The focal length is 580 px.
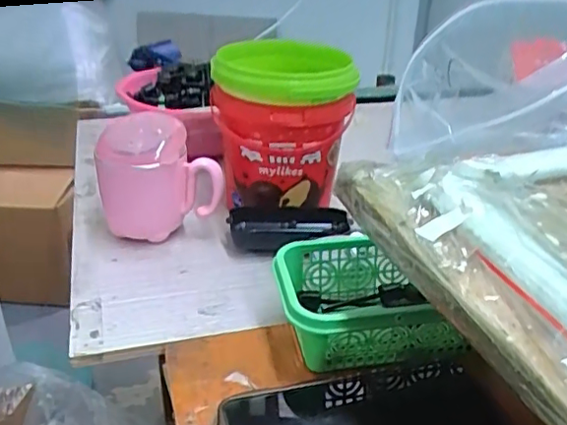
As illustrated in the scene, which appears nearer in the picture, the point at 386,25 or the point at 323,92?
the point at 323,92

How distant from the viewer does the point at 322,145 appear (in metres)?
0.524

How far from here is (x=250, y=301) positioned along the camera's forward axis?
458 millimetres

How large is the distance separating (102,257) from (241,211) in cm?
13.0

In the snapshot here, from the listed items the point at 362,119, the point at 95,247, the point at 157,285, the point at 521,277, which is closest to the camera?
the point at 521,277

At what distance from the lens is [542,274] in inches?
9.48

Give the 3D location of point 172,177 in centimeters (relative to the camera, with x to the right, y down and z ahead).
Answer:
(-9.3, -2.9, 48.9)

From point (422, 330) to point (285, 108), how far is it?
0.214m

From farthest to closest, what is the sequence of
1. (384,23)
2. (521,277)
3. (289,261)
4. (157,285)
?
(384,23) > (157,285) > (289,261) > (521,277)

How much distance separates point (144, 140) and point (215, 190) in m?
0.079

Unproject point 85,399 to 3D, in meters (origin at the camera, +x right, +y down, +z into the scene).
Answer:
(-0.235, 0.222, 0.686)

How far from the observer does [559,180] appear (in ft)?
1.111

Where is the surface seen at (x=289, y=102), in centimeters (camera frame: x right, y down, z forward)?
(0.5, -9.2, 48.3)

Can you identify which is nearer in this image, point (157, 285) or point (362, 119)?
point (157, 285)

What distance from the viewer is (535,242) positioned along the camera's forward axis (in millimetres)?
262

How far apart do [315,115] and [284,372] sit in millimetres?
223

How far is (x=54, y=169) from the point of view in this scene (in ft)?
4.851

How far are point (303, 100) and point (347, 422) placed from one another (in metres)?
0.256

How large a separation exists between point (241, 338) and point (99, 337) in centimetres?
10.1

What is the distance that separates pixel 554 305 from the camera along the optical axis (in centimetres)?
22.6

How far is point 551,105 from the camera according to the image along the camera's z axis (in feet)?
1.364

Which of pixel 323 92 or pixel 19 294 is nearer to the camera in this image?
pixel 323 92

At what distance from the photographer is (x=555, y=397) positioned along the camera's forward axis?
0.650 feet
